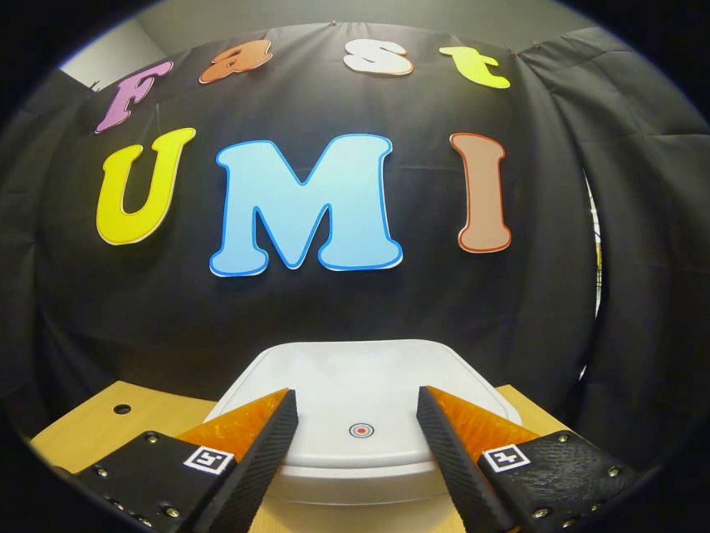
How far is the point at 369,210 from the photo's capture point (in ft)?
1.479

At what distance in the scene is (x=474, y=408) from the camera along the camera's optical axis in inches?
4.28

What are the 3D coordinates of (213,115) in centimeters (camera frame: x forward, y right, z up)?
(45.5, -32.7, 40.4)

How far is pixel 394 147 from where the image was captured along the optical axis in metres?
0.468

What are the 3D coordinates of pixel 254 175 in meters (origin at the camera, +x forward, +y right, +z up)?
(0.438, -0.185, 0.193)

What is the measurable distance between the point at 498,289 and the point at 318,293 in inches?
15.48

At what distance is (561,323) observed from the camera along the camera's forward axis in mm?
506

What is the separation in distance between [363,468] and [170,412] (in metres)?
0.583

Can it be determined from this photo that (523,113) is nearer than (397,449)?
No

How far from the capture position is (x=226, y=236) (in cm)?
43.8

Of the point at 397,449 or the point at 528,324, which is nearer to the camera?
the point at 397,449

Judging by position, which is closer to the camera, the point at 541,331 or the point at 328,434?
the point at 328,434

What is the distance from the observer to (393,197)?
46.3 cm

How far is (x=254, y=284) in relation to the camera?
45.0 cm

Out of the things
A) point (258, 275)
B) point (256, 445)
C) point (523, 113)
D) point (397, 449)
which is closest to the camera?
point (256, 445)

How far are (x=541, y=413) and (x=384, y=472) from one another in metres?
0.526

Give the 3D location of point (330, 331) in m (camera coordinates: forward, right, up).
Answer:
(0.475, -0.046, -0.136)

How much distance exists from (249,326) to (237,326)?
25mm

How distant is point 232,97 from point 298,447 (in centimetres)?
72.3

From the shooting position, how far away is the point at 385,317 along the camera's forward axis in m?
0.485

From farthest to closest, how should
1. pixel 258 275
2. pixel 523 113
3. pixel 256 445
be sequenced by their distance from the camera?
1. pixel 523 113
2. pixel 258 275
3. pixel 256 445

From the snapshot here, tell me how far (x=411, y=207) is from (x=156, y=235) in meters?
0.519

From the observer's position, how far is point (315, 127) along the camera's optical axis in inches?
18.24
